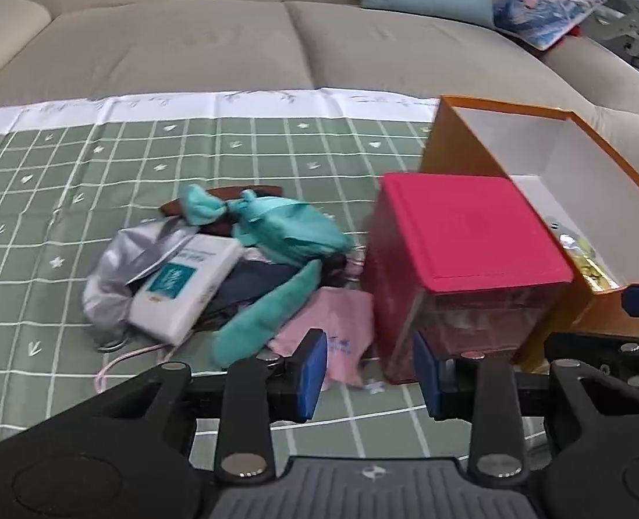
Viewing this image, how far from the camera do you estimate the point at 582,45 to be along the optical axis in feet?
3.27

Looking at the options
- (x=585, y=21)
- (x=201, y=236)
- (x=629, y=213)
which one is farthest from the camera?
(x=585, y=21)

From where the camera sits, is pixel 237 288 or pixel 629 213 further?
pixel 629 213

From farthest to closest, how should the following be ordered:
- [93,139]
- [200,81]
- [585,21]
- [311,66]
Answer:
[585,21] > [311,66] > [200,81] > [93,139]

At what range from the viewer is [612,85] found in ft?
2.92

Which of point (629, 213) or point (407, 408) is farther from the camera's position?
point (629, 213)

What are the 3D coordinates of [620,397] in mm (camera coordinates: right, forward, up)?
(61, 71, -30)

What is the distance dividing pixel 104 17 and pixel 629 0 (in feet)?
5.00

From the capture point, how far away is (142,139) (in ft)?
1.74

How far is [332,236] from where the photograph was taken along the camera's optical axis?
0.36 meters

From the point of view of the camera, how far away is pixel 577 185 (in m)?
0.48

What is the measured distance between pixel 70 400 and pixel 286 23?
89.8 centimetres

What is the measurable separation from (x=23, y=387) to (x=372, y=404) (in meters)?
0.29

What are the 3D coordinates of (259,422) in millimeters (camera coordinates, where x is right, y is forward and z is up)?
(-11, 75, -30)

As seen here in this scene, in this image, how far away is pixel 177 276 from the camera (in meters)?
0.33

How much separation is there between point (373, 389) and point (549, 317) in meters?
0.15

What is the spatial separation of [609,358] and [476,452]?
12.5 centimetres

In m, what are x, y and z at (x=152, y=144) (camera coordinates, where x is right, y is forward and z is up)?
(-0.222, 0.525, 0.145)

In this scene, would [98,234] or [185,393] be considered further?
[98,234]

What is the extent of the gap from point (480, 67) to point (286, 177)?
59.5 centimetres

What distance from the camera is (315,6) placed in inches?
39.63

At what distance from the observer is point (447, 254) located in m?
0.27

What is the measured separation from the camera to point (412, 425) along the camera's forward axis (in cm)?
30.8
